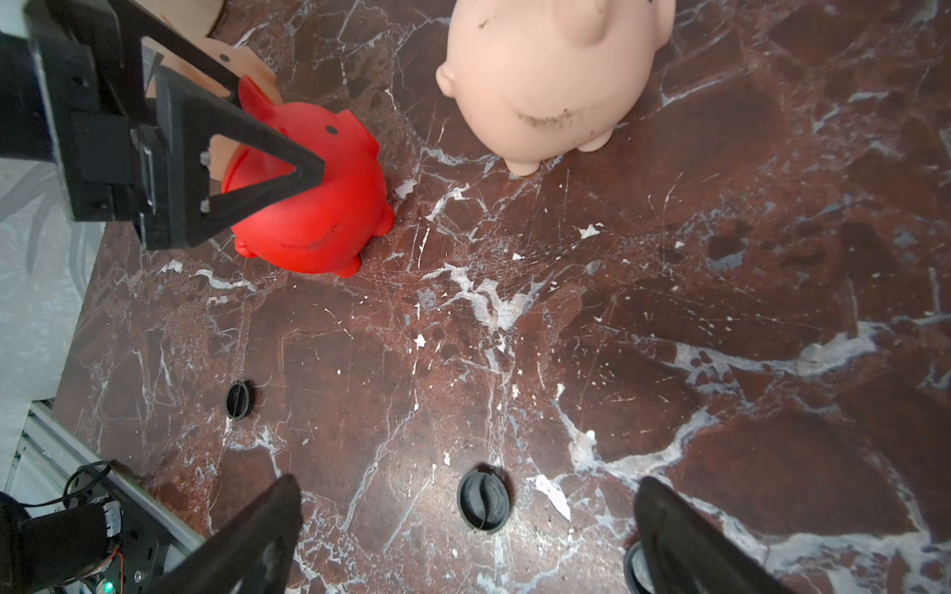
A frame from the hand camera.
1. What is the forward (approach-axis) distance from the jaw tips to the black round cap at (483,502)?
80 millimeters
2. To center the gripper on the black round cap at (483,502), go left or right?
right
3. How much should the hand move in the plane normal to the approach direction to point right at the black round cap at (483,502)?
11 millimeters right; 123 millimeters down
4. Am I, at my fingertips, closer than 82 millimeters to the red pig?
no
